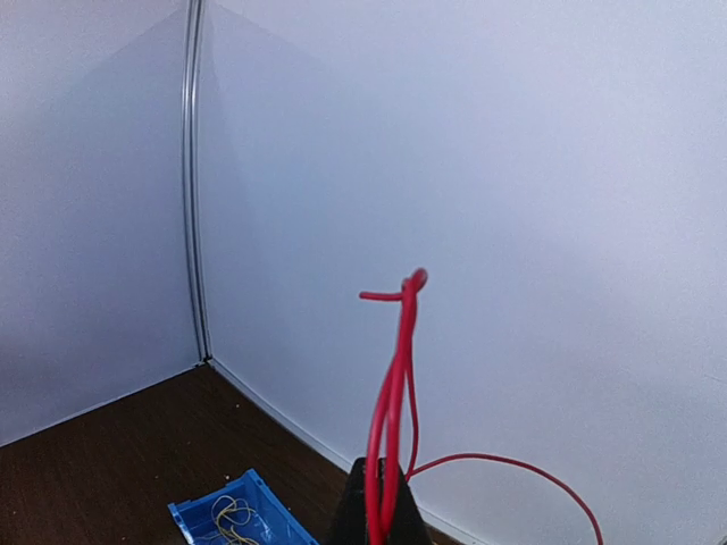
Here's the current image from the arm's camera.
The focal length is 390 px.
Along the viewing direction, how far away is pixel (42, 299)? 61.5cm
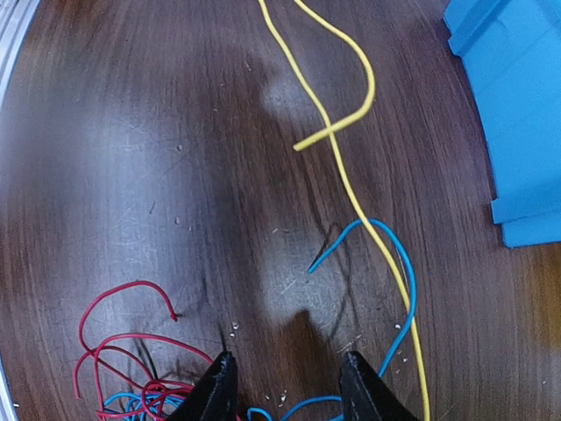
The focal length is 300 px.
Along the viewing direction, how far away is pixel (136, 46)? 17.8cm
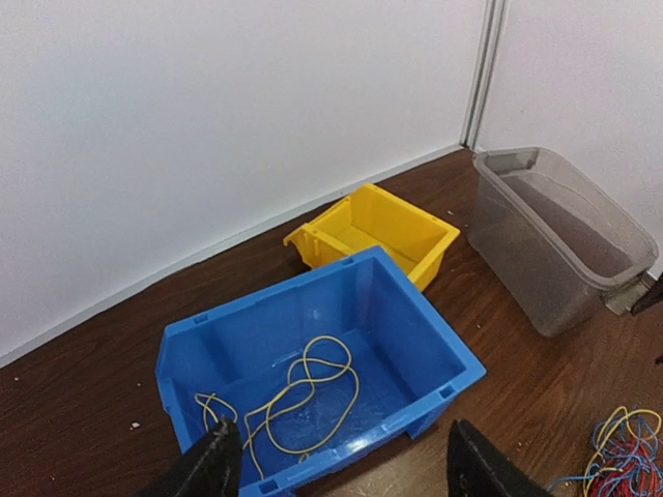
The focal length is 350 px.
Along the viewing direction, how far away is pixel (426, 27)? 47.8cm
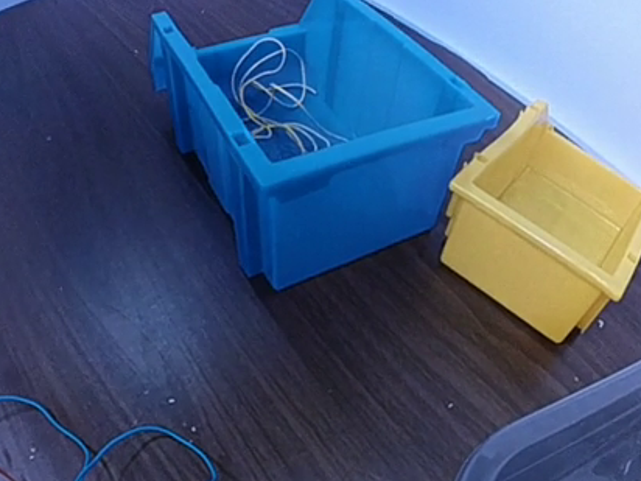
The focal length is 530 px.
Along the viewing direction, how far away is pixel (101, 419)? 27.4cm
